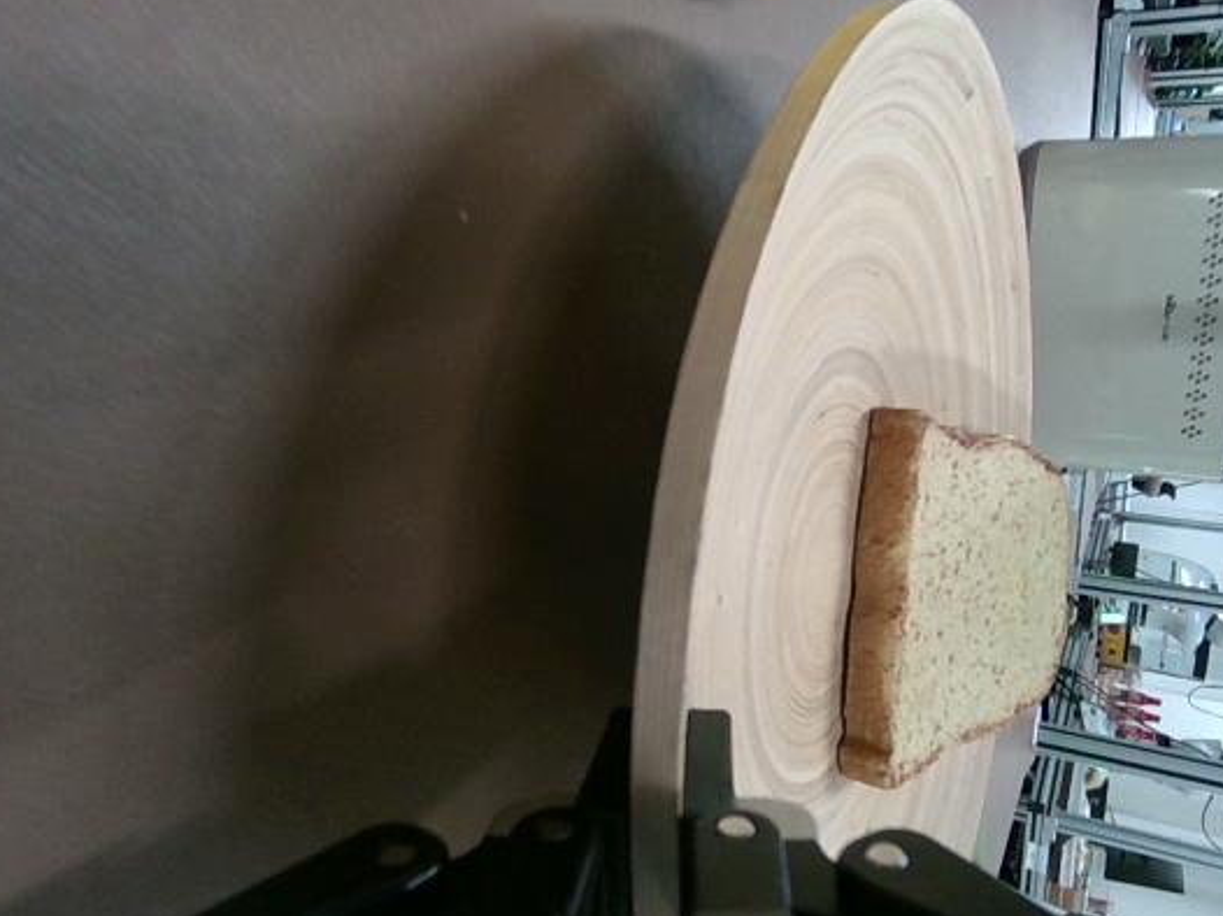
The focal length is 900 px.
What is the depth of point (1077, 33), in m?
1.004
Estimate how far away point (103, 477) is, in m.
0.111
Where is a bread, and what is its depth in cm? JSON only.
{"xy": [956, 631], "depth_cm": 29.9}
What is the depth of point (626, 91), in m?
0.206
